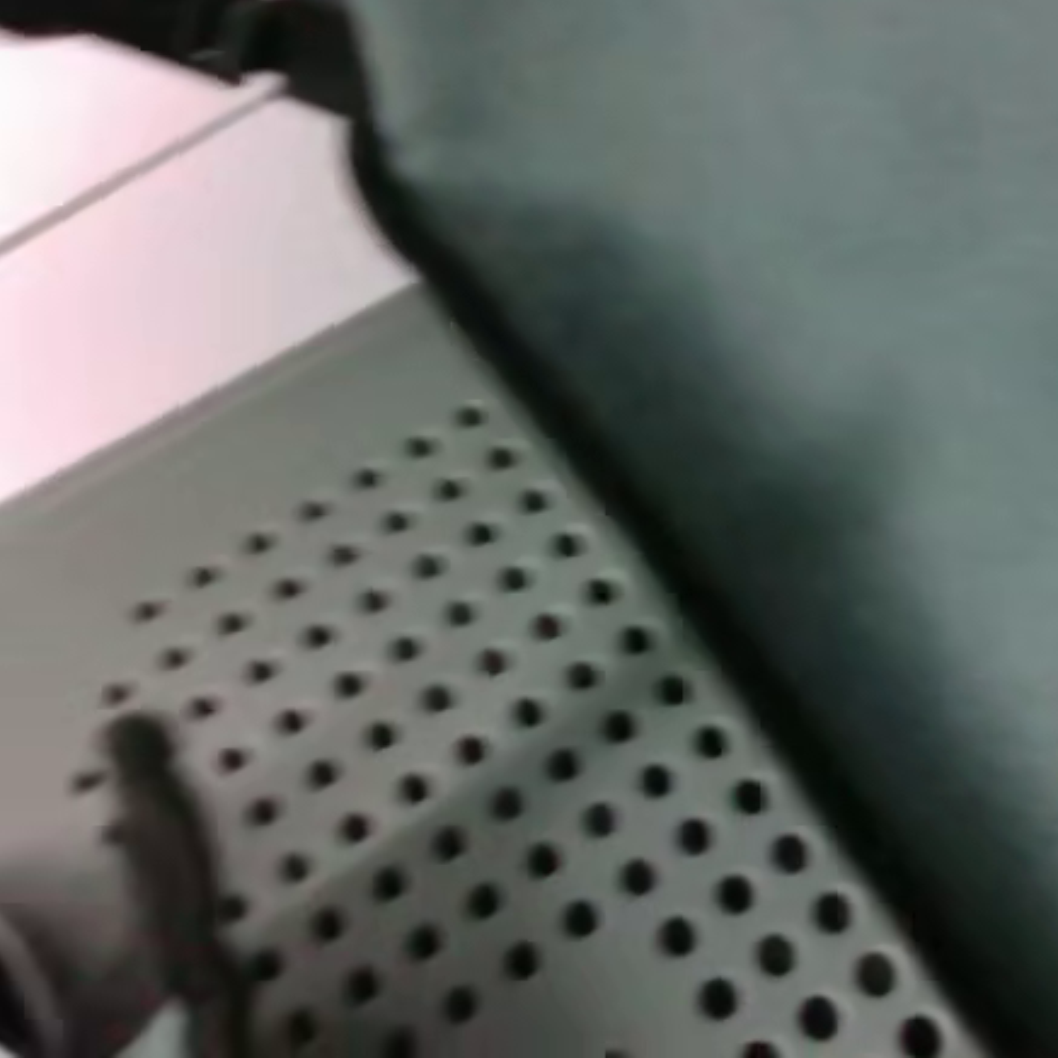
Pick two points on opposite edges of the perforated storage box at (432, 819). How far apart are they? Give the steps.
True span ≈ 7.4 cm
Edge pixels: (243, 954), (691, 636)
Span in the image = √((691 - 243)² + (954 - 636)²) = 549 px
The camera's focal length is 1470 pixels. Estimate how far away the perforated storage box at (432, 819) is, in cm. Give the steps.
Distance = focal length · true span / span in the image = 1470 · 7.4 / 549 = 19.8 cm
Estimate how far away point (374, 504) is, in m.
0.227
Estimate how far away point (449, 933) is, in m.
0.199
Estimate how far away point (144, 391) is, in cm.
43.7
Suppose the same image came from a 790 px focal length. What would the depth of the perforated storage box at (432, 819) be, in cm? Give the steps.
Distance = focal length · true span / span in the image = 790 · 7.4 / 549 = 10.6 cm
